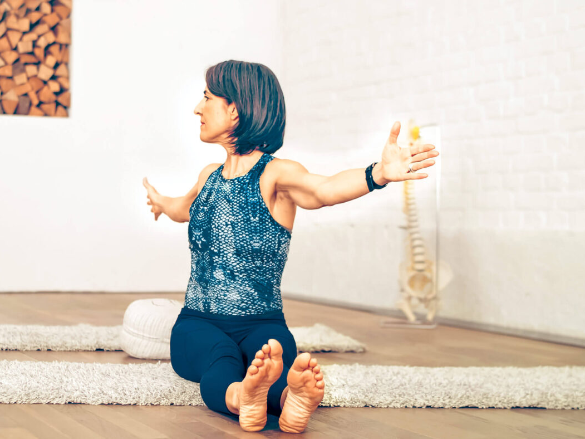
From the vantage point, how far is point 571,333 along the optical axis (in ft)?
10.7

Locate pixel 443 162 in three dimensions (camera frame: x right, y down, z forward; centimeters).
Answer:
(77, -29, 394)

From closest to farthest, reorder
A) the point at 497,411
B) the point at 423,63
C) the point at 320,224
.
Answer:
1. the point at 497,411
2. the point at 423,63
3. the point at 320,224

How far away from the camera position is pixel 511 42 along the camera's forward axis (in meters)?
3.60

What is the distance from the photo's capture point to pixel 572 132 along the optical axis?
10.9 ft

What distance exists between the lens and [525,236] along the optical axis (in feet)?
11.4

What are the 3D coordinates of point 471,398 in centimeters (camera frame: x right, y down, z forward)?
(47, 47, 204)

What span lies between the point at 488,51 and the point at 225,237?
7.43 feet

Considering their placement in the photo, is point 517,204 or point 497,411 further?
point 517,204

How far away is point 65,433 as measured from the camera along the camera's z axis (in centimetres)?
158

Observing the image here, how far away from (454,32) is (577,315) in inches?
61.3

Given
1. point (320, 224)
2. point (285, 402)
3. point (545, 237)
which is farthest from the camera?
point (320, 224)

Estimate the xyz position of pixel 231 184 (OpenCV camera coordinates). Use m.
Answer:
(-0.16, -0.09, 1.99)

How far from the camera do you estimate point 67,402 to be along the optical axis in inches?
73.1

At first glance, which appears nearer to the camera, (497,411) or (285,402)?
(285,402)

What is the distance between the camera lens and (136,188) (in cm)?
496

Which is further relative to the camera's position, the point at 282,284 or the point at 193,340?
the point at 282,284

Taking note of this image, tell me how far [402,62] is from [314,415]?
9.24 feet

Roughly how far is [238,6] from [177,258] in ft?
5.82

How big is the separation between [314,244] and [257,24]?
159 centimetres

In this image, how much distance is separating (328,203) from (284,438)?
0.55 meters

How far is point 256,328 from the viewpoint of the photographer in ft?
6.36

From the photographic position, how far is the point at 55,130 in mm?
4795
